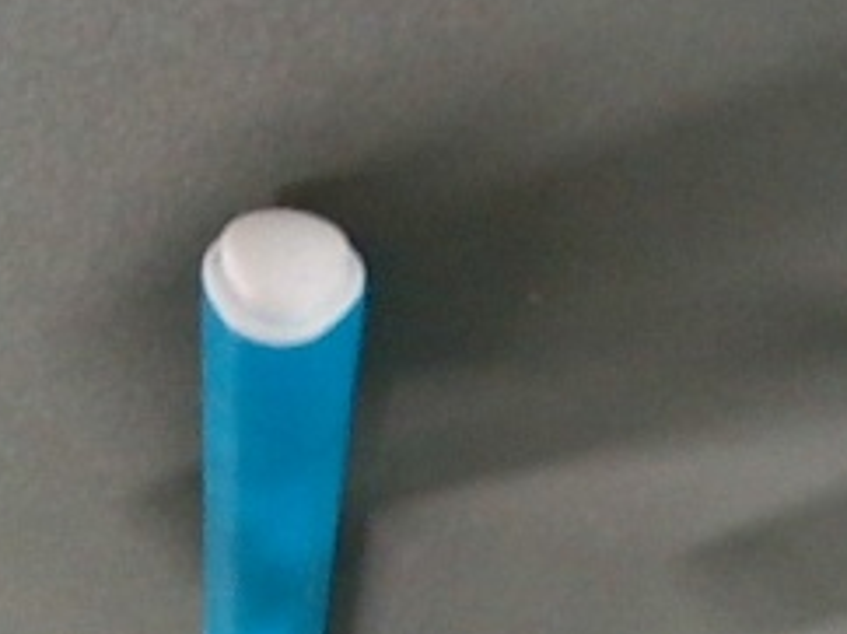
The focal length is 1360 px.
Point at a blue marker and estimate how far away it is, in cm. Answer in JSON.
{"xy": [285, 278], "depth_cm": 12.7}
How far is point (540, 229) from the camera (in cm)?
13.1
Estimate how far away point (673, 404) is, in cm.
14.5
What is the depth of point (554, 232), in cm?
13.1
